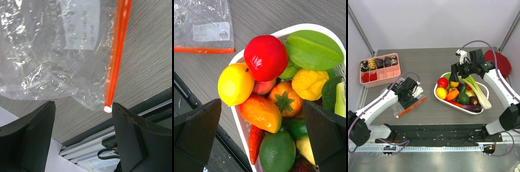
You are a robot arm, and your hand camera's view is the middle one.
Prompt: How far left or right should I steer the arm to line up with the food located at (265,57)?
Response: 0.6 cm to the right

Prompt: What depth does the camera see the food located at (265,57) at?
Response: about 21.4 cm

